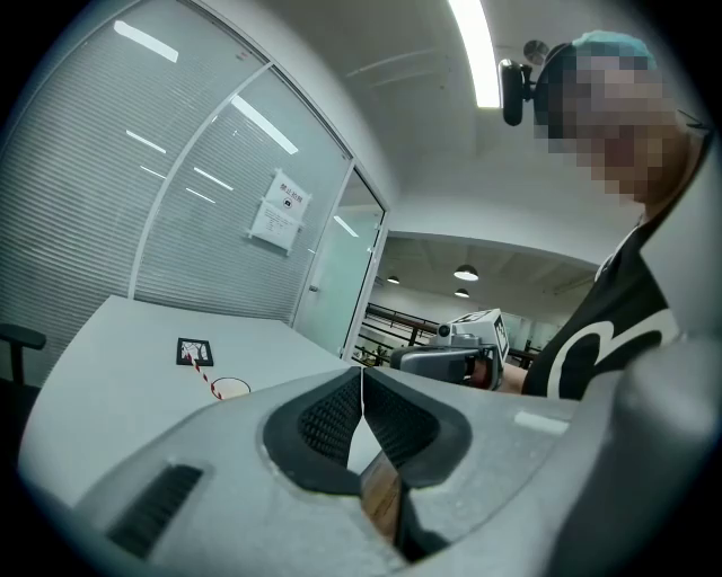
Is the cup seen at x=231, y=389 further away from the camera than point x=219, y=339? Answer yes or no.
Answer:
no
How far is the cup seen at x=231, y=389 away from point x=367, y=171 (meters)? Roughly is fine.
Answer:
around 2.1 meters
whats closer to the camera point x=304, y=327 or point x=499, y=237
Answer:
point x=499, y=237
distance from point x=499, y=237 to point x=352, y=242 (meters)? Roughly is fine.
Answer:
around 1.8 meters
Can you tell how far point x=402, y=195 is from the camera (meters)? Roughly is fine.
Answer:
around 2.4 meters
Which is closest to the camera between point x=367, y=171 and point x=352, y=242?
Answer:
point x=367, y=171
